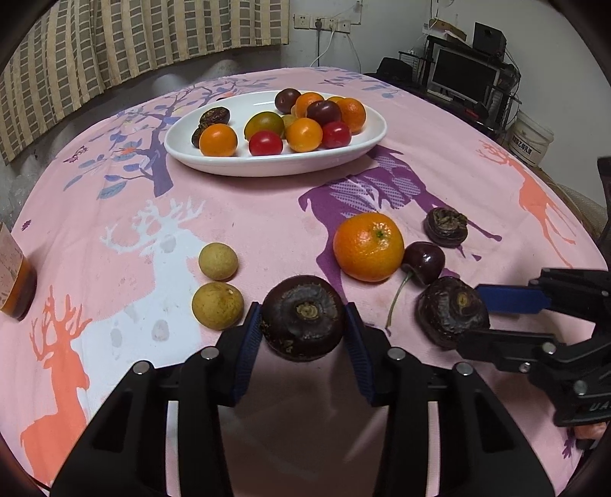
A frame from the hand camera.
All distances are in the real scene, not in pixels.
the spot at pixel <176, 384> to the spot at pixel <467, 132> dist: 20.1 inches.
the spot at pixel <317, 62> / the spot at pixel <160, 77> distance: 29.9 inches.
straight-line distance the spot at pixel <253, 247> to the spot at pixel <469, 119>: 42.3 inches.
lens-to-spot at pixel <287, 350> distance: 4.0 inches.
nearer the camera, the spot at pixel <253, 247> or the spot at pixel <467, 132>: The spot at pixel <253, 247>.
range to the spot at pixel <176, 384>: 2.5 inches.
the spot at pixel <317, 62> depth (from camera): 35.8 inches.
